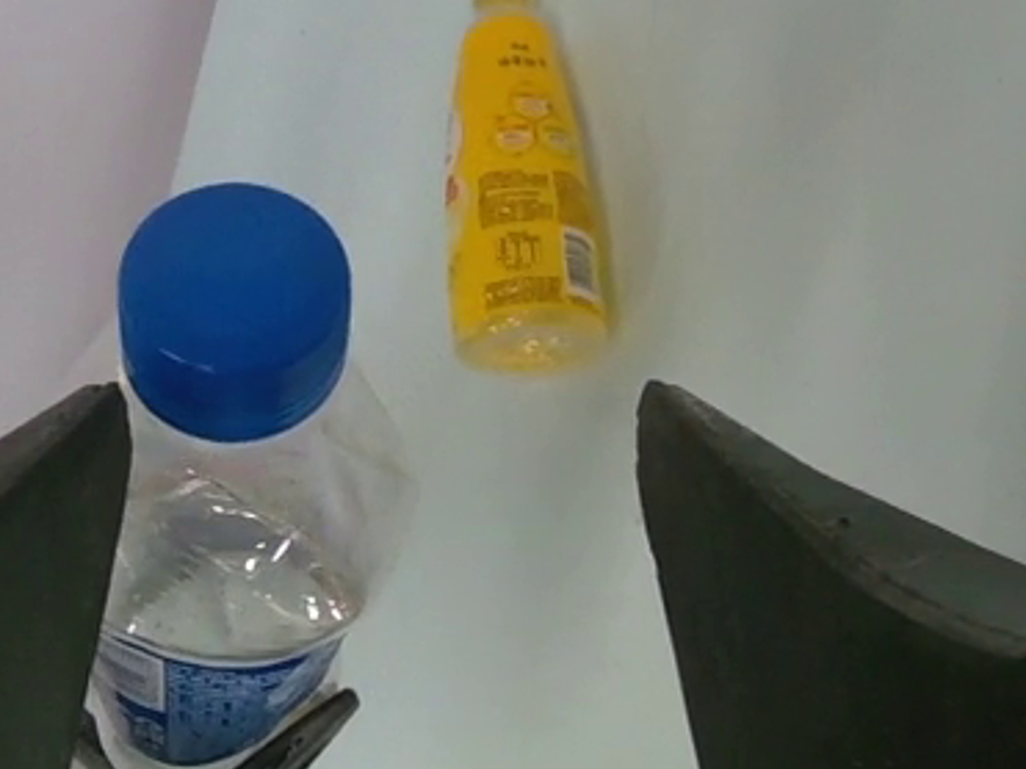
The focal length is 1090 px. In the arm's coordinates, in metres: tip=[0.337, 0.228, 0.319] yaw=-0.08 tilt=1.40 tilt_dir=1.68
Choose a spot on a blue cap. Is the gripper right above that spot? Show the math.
Blue cap: at (233, 308)
Where the gripper would land: (379, 411)
Offset right in the image ≈ 0.009 m (measured parallel to the ground, though from here the point appears left of the landing spot)
Offset up in the image ≈ 0.003 m
Image right, in the arm's axes = (cos(yaw), sin(yaw)) = (cos(-0.08), sin(-0.08)) = (0.997, -0.080)
Image up, in the arm's axes = (-sin(yaw), cos(yaw)) = (0.080, 0.997)
Move = offset right × image right + offset up × image up = 0.009 × (0.997, -0.080) + 0.003 × (0.080, 0.997) = (0.009, 0.002) m
New position = tip + move = (0.337, 0.228) + (0.009, 0.002) = (0.346, 0.230) m
Distance to move = √(0.009² + 0.002²) = 0.009 m
Lined up (within 0.02 m)? 0.009 < 0.02, so yes
